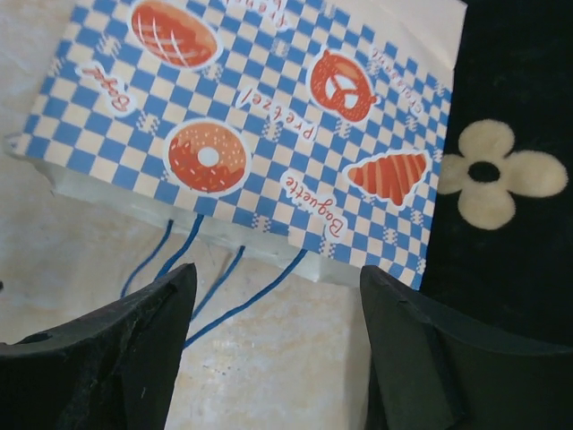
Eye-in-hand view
1. Along the viewing direction, how far away is pixel (523,137)? Measure in mm. Roughly is fine. Digits only.
299
2. Which is the far one, pixel (292,209) or pixel (418,114)?
pixel (418,114)
3. Give an estimate of the distance between pixel (418,114) and pixel (523,137). Measure in mm. Roughly is fine. Digits only.
102
4. Does pixel (524,112) or pixel (225,82) sit farther from the camera?
pixel (524,112)
